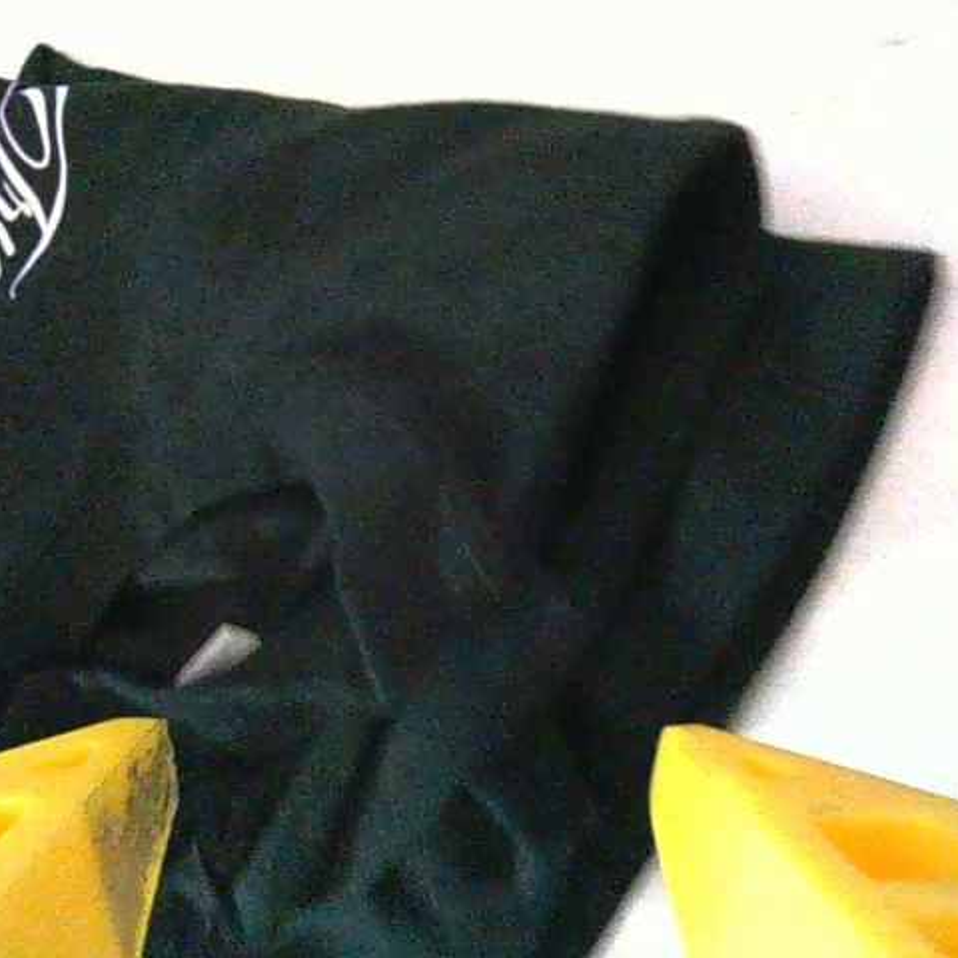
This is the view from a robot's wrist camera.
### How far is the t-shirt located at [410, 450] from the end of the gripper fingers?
60 millimetres

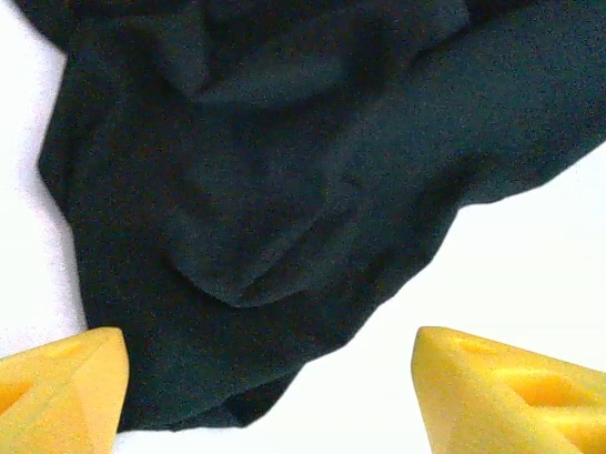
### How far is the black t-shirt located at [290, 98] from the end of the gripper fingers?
119 millimetres

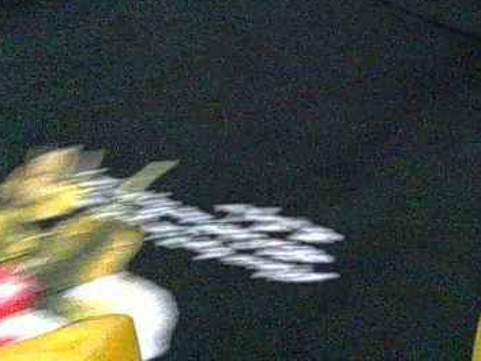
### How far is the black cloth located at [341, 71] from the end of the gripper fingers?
176 millimetres

